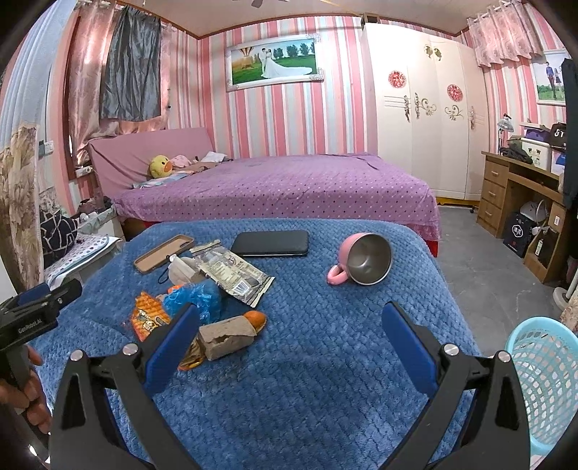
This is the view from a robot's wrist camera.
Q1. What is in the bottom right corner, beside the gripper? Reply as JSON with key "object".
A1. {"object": "plastic basket"}

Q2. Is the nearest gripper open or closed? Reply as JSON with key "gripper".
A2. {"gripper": "open"}

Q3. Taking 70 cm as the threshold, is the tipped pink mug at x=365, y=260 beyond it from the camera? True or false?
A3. False

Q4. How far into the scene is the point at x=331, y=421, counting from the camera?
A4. About 14.8 cm

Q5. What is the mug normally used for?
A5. A mug is normally used for drinking hot drinks such as tea or coffee.

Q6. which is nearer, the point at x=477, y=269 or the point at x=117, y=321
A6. The point at x=117, y=321

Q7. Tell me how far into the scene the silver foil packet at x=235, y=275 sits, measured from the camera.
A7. About 32.0 cm

